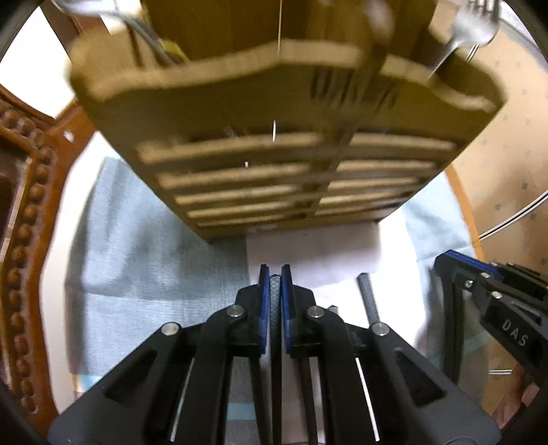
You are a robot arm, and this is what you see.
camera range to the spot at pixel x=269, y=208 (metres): 0.10
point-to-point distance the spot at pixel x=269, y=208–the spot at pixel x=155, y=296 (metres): 0.10
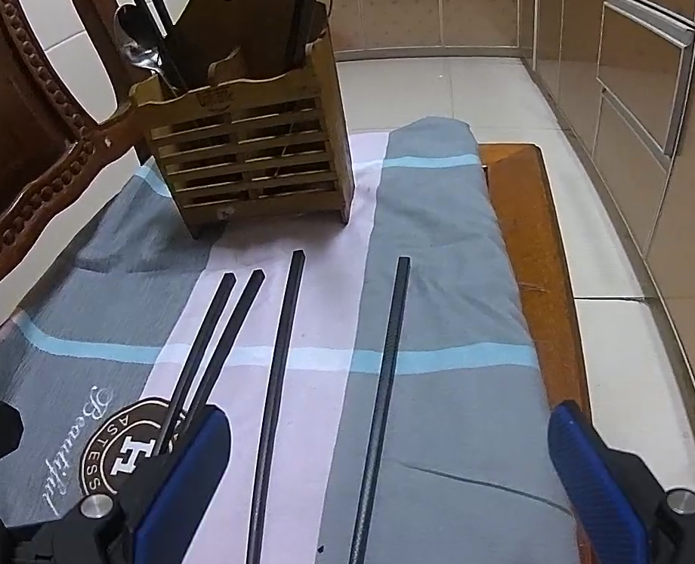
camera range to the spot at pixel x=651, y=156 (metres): 0.71
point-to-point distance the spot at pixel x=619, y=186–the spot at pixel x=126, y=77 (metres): 0.96
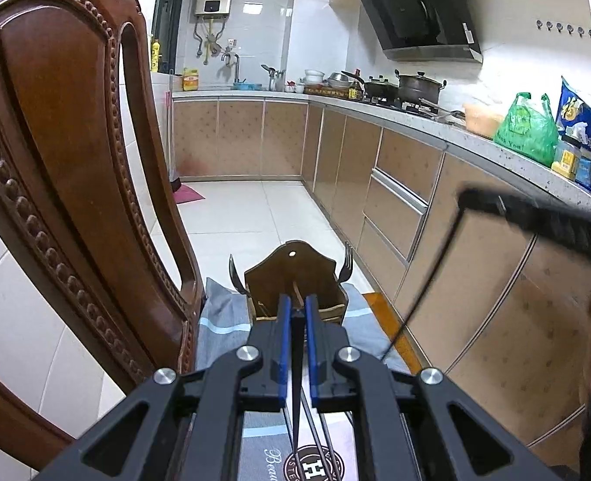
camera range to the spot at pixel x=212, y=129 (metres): 1.98
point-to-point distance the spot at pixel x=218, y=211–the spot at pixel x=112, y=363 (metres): 1.68
